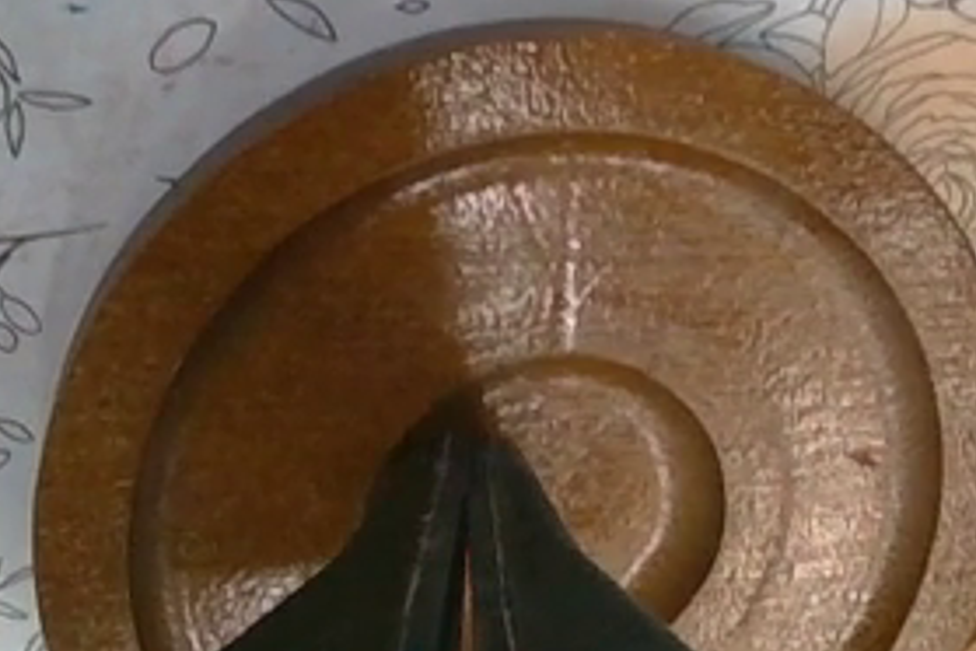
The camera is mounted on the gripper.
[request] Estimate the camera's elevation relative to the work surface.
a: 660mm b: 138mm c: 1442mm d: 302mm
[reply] b
